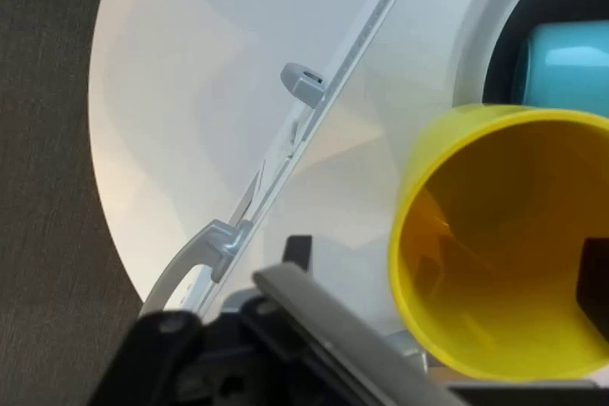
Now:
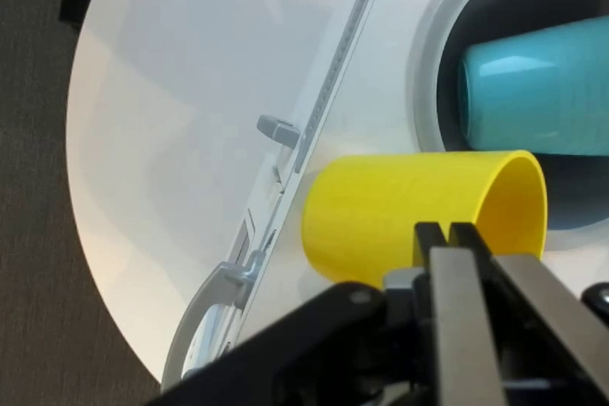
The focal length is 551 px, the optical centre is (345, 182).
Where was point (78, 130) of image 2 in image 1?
[105, 44]
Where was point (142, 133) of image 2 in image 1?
[170, 60]
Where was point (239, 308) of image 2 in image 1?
[215, 281]
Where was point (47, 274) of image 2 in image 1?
[71, 182]
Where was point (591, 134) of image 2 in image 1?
out of view
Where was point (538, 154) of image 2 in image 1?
hidden
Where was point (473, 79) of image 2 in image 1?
[536, 66]
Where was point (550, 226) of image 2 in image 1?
hidden
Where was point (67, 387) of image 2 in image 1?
[77, 294]
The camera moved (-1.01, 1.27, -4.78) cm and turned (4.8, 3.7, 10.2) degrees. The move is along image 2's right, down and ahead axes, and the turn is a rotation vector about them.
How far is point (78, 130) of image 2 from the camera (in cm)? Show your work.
Match in image 1: (105, 44)
Lens distortion: small
Corrected for the turn = (105, 44) rotated by (-4.8, -3.7, -10.2) degrees = (48, 137)
Parallax in x = 48 - 78 = -30 px
Pixels from centre = 48 - 345 = -297 px
Depth = (focal length · move right - pixels from centre · move ahead) / parallax = (551 · (-1.01) - (-297) · (-4.78)) / (-30) = (-556.51 - 1419.66) / (-30) = -1976.17 / (-30) = 65.9 cm
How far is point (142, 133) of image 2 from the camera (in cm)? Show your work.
Match in image 1: (170, 60)
Lens distortion: small
Corrected for the turn = (170, 60) rotated by (-4.8, -3.7, -10.2) degrees = (117, 141)
Parallax in x = 117 - 142 = -25 px
Pixels from centre = 117 - 345 = -228 px
Depth = (focal length · move right - pixels from centre · move ahead) / parallax = (551 · (-1.01) - (-228) · (-4.78)) / (-25) = (-556.51 - 1089.84) / (-25) = -1646.35 / (-25) = 65.9 cm
